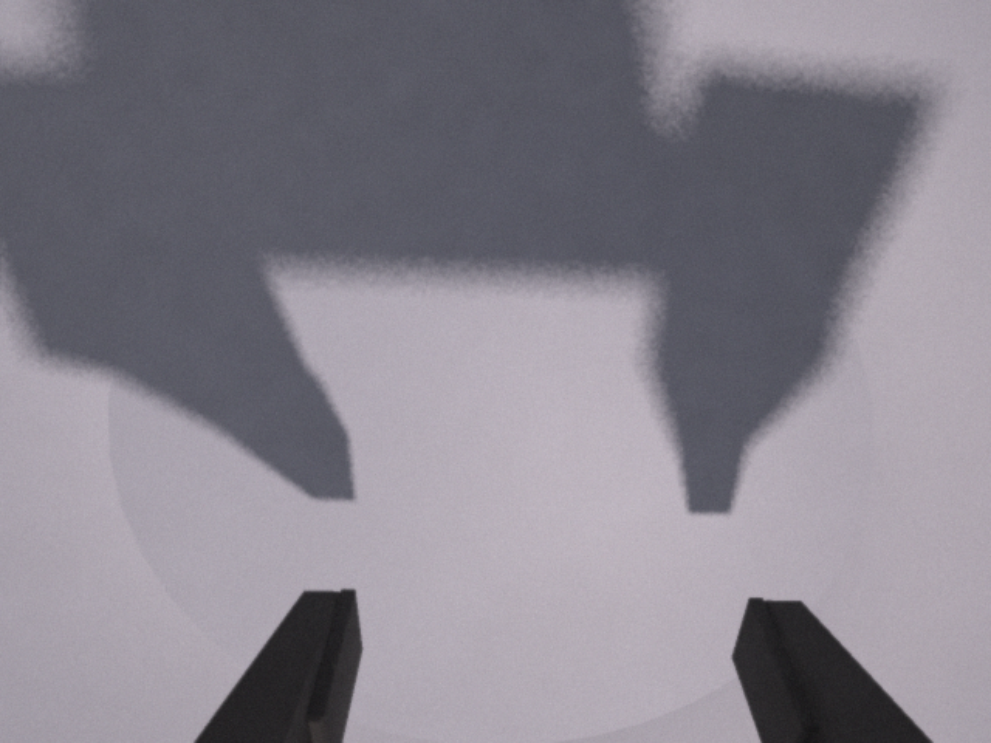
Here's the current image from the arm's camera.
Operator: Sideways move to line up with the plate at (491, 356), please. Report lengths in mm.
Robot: Left by 10 millimetres
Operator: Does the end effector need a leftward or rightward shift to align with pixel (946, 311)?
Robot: Right
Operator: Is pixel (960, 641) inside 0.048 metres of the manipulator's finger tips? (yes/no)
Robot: No
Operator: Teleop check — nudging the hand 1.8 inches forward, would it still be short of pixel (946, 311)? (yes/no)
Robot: No
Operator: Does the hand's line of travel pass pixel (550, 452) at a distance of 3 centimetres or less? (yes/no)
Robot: Yes
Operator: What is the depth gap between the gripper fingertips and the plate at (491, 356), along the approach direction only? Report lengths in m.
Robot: Roughly 0.025 metres
